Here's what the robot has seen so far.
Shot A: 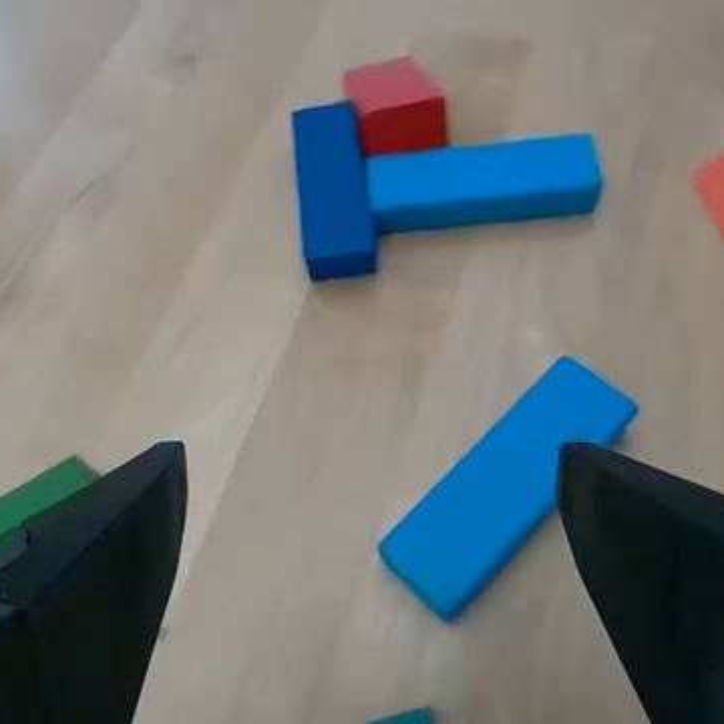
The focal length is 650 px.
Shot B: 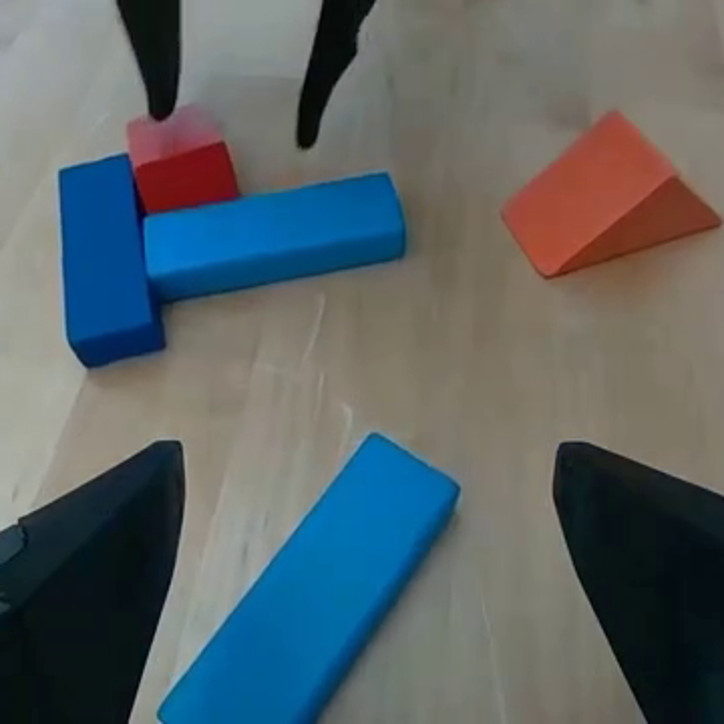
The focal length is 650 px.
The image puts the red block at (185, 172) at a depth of 20 cm.
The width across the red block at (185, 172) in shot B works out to 3 cm.
